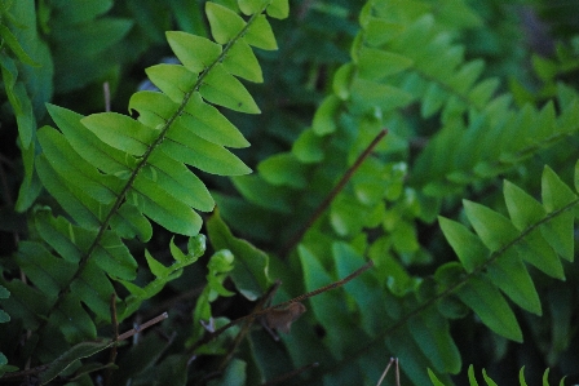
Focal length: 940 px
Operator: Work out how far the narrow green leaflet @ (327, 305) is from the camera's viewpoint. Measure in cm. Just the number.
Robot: 31
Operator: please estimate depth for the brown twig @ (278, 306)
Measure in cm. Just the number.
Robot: 26
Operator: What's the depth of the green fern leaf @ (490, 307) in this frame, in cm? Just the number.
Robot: 29
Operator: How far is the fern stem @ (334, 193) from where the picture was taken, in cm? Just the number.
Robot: 32
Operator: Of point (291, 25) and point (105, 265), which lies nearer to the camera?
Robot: point (105, 265)
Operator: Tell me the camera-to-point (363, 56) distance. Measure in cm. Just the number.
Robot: 32
